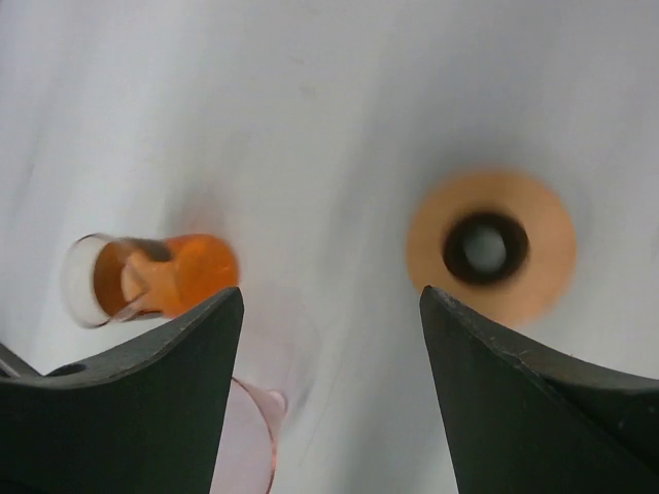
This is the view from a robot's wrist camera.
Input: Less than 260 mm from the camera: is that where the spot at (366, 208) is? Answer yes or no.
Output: No
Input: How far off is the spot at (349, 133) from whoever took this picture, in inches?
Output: Around 14.4 in
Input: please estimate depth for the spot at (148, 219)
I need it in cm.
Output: Around 45.6 cm
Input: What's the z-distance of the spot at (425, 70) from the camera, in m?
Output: Around 0.342 m
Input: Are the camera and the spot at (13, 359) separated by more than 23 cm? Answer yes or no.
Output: Yes
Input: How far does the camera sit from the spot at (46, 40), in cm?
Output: Around 54.2 cm
